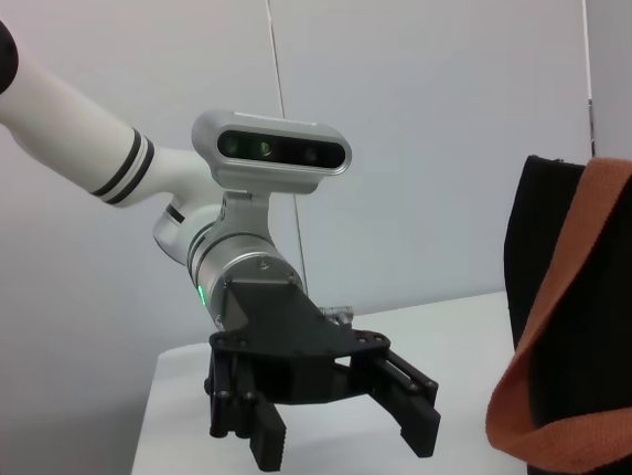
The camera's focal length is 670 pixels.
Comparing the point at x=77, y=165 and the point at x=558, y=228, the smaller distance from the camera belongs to the point at x=558, y=228.
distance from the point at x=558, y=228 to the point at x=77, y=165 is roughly 365 mm
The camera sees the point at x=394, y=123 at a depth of 824 mm.
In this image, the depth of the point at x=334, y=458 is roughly 472 mm.
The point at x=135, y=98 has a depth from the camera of 766 mm.
